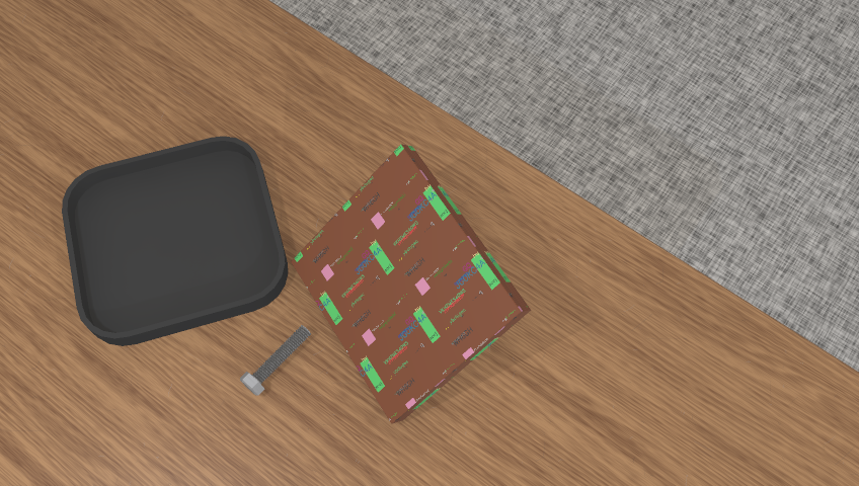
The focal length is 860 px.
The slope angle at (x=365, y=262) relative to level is 40 deg.
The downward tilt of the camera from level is 66 deg.
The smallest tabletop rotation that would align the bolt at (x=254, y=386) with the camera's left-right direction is 48 deg.
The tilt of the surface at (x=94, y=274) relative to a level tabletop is 0 deg.
